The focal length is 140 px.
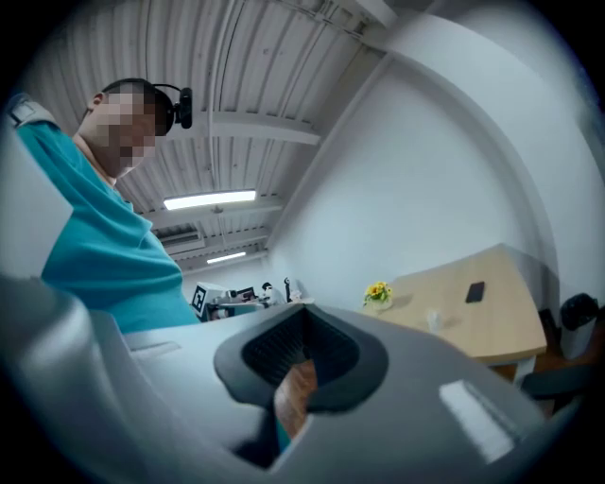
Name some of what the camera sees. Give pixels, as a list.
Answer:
- cup [434, 319]
- phone [475, 293]

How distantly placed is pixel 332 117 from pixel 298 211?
1736 mm

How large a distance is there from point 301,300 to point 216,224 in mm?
2851

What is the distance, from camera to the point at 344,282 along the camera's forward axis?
6.659 ft

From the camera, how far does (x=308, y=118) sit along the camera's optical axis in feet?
5.312

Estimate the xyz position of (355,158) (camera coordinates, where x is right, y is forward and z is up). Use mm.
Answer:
(600, 1459, 905)

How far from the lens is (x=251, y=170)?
7.270 ft

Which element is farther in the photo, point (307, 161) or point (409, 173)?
point (307, 161)

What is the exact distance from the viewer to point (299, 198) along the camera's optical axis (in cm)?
267.7

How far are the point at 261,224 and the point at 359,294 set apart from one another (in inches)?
136.56

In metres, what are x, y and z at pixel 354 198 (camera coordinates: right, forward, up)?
(0.603, 1.617, 0.467)

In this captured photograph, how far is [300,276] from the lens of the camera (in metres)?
3.256

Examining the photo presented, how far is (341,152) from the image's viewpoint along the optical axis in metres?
1.609

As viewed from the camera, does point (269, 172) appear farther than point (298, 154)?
Yes

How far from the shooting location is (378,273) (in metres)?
1.494

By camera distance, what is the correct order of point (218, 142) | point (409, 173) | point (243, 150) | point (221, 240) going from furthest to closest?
1. point (221, 240)
2. point (243, 150)
3. point (218, 142)
4. point (409, 173)

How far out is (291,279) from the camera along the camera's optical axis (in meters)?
3.774

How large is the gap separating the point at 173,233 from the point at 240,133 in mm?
3113
